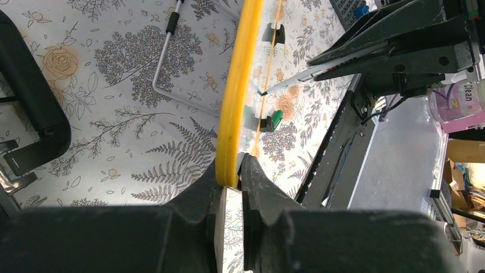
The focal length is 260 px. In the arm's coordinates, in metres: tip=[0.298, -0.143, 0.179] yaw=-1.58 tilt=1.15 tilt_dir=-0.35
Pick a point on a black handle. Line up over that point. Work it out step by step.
Black handle: pixel (0, 35)
Spot straight below the gripper: (143, 166)
Offset right in the picture ≈ -0.125 m
Offset up in the picture ≈ 0.100 m
Picture right, in the arm's axes = (cos(yaw), sin(yaw)) = (cos(-1.58), sin(-1.58)) = (-0.009, -1.000)
Picture up, in the arm's axes = (-sin(yaw), cos(yaw)) = (1.000, -0.009)
Move = offset right × picture right + offset up × picture up = -0.125 × (-0.009, -1.000) + 0.100 × (1.000, -0.009) = (0.101, 0.124) m
New position = tip + move = (0.298, -0.143) + (0.101, 0.124) = (0.399, -0.019) m
Distance to move = √(0.101² + 0.124²) = 0.160 m
Lined up before moving (within 0.02 m)? 0.160 ≥ 0.02, so no
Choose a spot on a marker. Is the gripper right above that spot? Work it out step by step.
Marker: pixel (306, 75)
Spot straight below the gripper: (143, 166)
Offset right in the picture ≈ 0.111 m
Offset up in the picture ≈ 0.088 m
Picture right, in the arm's axes = (cos(yaw), sin(yaw)) = (cos(-1.58), sin(-1.58)) = (-0.009, -1.000)
Picture up, in the arm's axes = (-sin(yaw), cos(yaw)) = (1.000, -0.009)
Move = offset right × picture right + offset up × picture up = 0.111 × (-0.009, -1.000) + 0.088 × (1.000, -0.009) = (0.087, -0.112) m
New position = tip + move = (0.298, -0.143) + (0.087, -0.112) = (0.385, -0.255) m
Distance to move = √(0.087² + (-0.112)²) = 0.142 m
Lined up (within 0.02 m)? 0.142 ≥ 0.02, so no
